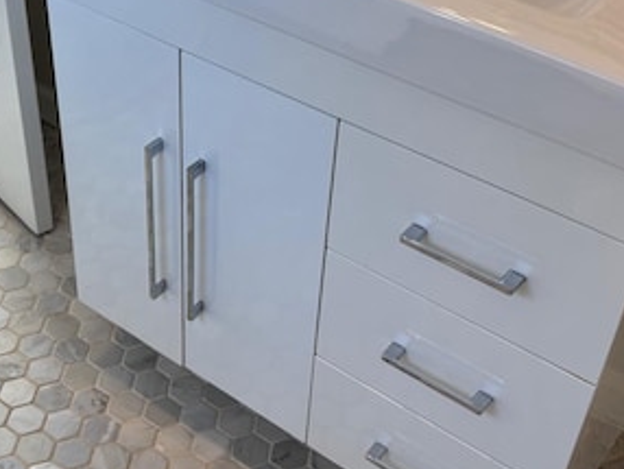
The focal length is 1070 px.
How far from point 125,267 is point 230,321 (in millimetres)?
179

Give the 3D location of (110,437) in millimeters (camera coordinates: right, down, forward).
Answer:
(-288, 288, 1521)

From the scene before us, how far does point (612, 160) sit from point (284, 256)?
1.47ft

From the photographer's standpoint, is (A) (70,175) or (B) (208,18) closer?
(B) (208,18)

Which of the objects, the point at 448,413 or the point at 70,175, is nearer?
the point at 448,413

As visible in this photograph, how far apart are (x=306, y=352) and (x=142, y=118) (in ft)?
1.09

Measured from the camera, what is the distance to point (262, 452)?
1.52m

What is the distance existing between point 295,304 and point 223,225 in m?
0.12

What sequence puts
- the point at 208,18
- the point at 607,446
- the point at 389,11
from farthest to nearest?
the point at 607,446 → the point at 208,18 → the point at 389,11

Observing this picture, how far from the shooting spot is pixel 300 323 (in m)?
1.25

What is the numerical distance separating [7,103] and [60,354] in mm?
401

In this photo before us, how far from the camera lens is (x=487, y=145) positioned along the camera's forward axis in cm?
94

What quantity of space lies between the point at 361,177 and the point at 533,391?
266 mm

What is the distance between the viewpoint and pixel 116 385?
1592 mm

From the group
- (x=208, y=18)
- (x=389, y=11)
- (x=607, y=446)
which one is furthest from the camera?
(x=607, y=446)

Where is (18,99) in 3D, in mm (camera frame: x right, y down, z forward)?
(-453, -208, 1614)

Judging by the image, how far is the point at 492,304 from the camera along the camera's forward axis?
1.04 metres

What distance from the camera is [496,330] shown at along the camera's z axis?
1057 millimetres

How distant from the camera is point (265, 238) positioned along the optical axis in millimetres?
1203

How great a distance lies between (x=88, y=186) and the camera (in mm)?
1372

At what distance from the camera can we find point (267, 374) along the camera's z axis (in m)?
1.34

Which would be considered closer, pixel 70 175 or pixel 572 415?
pixel 572 415

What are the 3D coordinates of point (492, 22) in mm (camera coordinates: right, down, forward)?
(138, -164, 837)
